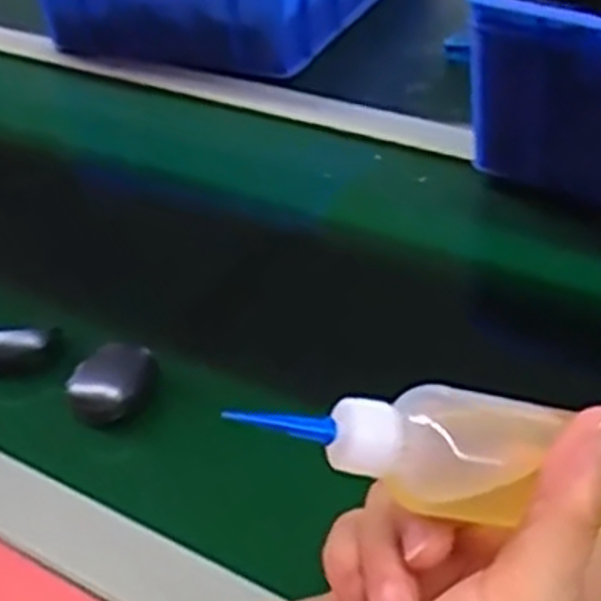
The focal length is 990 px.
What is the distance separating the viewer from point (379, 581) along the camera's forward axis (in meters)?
0.295

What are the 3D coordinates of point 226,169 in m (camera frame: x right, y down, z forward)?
(-0.066, -0.118, 0.880)

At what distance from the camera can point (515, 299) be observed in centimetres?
77.6

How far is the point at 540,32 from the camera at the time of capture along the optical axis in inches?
25.68

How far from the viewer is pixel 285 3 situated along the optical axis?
897 mm

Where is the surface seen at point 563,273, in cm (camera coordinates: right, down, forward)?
(20.0, -2.1, 74.5)

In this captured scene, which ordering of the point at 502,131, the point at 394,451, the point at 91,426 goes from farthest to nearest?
1. the point at 502,131
2. the point at 91,426
3. the point at 394,451

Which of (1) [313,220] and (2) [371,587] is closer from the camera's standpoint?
(2) [371,587]

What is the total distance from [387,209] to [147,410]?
303 mm

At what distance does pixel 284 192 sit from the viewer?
0.869m

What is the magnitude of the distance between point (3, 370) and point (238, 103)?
327 mm

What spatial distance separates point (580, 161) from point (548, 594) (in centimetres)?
49.2

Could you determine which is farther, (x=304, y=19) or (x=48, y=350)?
(x=304, y=19)

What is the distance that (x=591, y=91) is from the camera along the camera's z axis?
0.658 meters

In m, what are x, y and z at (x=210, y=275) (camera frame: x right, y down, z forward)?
(-0.092, -0.027, 1.021)

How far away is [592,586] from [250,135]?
0.531 metres

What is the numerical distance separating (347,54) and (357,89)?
0.060 meters

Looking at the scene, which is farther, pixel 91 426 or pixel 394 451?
pixel 91 426

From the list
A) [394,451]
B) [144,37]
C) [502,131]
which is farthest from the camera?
[144,37]

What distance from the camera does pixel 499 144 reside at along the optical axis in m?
0.733

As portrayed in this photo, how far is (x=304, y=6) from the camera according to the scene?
36.75 inches

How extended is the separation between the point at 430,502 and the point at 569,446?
0.041 meters

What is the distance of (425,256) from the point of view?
0.809 metres
